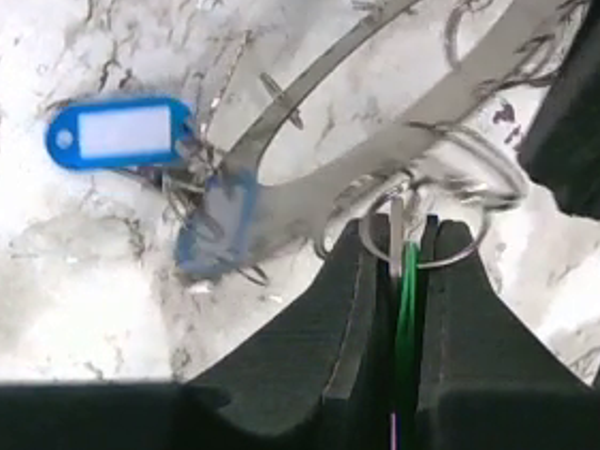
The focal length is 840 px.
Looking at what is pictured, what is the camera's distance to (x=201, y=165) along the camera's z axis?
0.301 meters

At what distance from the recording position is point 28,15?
0.281 metres

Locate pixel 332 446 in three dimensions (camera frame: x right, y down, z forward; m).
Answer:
(0.003, 0.017, 0.066)

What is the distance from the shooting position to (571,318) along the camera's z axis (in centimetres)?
35.2

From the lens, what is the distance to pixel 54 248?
300 millimetres

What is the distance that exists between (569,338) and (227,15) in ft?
0.643

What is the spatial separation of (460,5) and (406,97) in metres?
0.041

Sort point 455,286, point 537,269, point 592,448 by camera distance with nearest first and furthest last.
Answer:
point 592,448 < point 455,286 < point 537,269

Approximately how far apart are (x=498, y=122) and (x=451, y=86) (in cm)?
2.5

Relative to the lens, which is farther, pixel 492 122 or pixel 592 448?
pixel 492 122

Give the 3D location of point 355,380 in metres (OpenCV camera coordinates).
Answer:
(0.005, 0.014, 0.081)

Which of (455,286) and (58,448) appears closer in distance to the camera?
(58,448)

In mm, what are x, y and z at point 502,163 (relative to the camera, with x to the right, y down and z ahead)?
(81, -24, 328)

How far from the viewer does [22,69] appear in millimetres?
285

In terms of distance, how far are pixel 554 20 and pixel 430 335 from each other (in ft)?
0.852

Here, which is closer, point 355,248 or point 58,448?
point 58,448

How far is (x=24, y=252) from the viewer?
11.75 inches

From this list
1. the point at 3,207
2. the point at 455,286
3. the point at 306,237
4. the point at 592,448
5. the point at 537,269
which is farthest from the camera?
the point at 537,269

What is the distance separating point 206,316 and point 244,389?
0.240 meters

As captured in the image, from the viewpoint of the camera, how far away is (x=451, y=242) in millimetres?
127

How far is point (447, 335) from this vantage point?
0.091 m

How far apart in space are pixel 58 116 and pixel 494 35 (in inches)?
6.28

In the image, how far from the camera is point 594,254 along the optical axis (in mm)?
348
